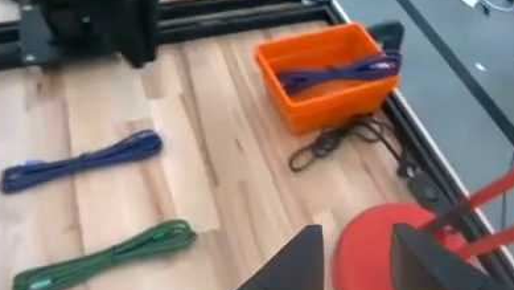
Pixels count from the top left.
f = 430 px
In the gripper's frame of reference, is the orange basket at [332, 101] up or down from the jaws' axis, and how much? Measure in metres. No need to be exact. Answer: 0.05 down
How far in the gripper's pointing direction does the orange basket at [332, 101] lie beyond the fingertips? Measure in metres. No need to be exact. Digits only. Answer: 0.40
